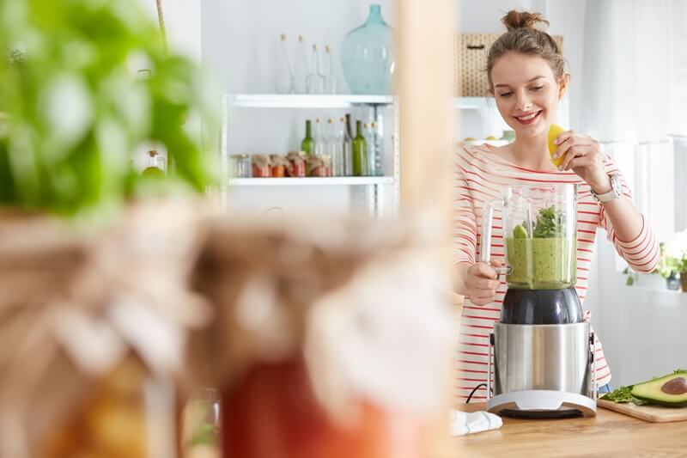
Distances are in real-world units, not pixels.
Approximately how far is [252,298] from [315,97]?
399cm

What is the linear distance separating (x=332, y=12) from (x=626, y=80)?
1.56 m

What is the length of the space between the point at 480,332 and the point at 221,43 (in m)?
2.73

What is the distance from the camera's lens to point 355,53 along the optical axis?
14.1 ft

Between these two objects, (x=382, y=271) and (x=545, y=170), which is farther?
(x=545, y=170)

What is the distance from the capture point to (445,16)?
15.1 inches

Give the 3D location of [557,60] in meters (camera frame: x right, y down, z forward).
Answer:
(0.57, -0.45, 2.26)

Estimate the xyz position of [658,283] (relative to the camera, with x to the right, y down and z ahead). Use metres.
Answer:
(1.53, 0.26, 4.16)

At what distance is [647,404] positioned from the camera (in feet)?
5.41

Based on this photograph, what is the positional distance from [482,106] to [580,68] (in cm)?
61

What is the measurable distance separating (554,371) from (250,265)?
1.42 metres

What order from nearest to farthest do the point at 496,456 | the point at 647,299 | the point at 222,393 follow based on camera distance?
1. the point at 222,393
2. the point at 496,456
3. the point at 647,299

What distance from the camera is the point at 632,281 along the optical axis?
14.0 ft

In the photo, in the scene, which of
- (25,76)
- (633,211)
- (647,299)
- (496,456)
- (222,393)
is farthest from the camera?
(647,299)

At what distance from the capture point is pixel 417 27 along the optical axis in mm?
379

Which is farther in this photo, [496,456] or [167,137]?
[496,456]

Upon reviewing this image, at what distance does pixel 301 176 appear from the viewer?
4.28 meters

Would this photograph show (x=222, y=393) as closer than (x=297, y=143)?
Yes

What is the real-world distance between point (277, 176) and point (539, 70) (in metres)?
2.21

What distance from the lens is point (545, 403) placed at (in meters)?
1.58

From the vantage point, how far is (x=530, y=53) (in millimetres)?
2217

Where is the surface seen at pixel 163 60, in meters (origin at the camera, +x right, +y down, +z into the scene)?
(-0.07, -0.07, 0.33)

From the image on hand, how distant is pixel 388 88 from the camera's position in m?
4.11
